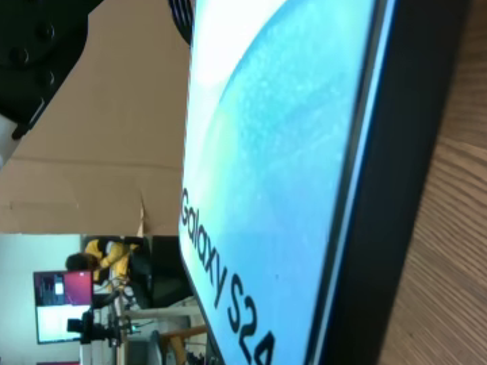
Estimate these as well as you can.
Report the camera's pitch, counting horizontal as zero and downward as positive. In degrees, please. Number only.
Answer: 21
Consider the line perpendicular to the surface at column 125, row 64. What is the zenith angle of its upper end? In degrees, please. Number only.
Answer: 87
